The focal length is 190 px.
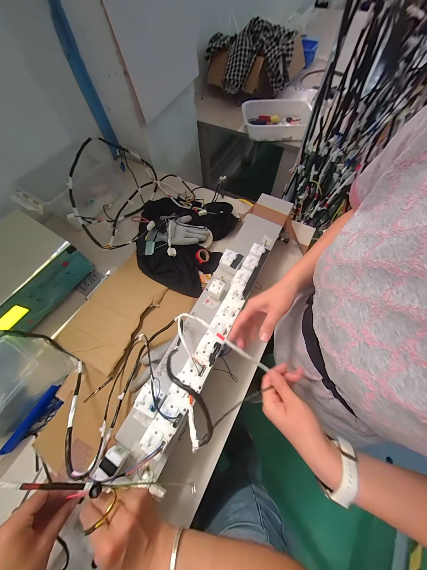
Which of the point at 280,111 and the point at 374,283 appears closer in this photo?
the point at 374,283

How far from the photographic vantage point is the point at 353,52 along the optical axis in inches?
21.03

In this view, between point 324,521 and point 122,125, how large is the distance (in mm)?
2238

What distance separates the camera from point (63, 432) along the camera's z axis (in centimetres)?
44.3

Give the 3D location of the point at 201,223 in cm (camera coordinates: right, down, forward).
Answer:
(-4.1, -20.9, 65.7)

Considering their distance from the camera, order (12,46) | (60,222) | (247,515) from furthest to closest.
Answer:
1. (60,222)
2. (12,46)
3. (247,515)

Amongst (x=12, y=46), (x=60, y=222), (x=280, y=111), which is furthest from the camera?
(x=280, y=111)

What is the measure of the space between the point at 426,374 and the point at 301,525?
1583 mm

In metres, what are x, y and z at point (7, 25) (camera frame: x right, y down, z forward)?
(-0.437, -0.550, 0.411)

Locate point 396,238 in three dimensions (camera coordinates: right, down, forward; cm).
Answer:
(19.0, -4.9, 20.1)

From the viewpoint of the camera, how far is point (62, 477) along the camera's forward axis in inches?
16.24

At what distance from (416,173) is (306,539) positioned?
5.613ft

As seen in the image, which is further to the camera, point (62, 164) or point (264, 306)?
point (62, 164)

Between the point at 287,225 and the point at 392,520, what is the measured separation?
602mm

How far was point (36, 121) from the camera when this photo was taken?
1.966 feet

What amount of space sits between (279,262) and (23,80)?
0.876 m

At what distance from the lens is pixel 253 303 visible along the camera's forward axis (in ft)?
1.154

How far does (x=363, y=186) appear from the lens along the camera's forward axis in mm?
328

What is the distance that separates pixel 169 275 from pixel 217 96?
1.261 meters

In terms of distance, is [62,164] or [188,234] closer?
[188,234]

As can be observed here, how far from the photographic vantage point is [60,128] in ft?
2.160

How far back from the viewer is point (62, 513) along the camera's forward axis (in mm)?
273

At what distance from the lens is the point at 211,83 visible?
1127 millimetres
